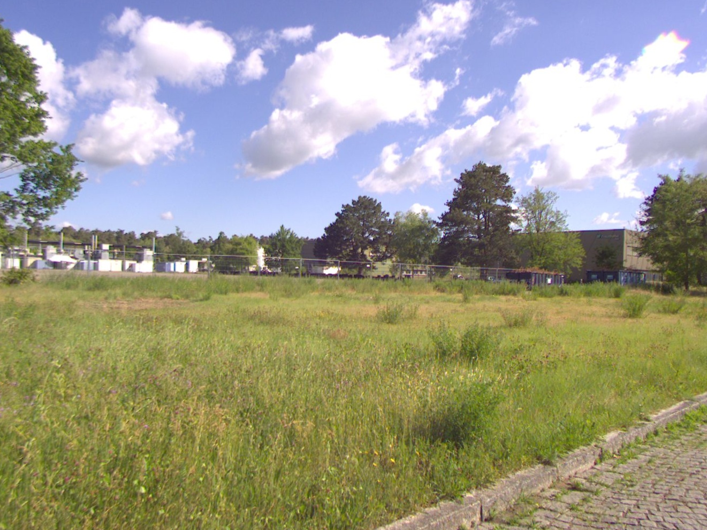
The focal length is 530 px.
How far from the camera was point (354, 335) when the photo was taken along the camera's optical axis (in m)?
10.0

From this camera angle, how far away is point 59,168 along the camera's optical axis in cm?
2126

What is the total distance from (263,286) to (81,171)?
10.0 meters

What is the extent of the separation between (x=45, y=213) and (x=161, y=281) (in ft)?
18.6

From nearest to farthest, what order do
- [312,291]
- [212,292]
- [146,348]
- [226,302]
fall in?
[146,348], [226,302], [212,292], [312,291]

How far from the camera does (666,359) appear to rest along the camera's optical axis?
799 cm

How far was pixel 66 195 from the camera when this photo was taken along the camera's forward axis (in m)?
21.5

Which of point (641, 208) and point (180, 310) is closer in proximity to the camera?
point (180, 310)

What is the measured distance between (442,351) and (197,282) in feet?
65.5

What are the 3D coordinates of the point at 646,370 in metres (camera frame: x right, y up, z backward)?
(4.05, -1.42, -7.69)

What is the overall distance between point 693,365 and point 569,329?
5661 mm

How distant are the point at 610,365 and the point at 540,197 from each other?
78.6m

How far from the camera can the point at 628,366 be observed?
319 inches

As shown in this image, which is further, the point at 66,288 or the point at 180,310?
the point at 66,288

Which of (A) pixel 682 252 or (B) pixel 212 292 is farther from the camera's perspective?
(A) pixel 682 252

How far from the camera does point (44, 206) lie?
887 inches

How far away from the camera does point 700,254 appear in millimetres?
45015

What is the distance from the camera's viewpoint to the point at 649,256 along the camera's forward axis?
49.0 m

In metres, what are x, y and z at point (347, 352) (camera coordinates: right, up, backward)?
(-0.12, -1.33, -8.45)

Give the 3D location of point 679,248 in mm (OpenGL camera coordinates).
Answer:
(25705, 1228, -44171)

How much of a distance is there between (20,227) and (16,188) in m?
1.85

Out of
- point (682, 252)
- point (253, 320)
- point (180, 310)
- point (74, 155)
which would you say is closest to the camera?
point (253, 320)

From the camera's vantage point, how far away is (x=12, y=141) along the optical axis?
21.9 m
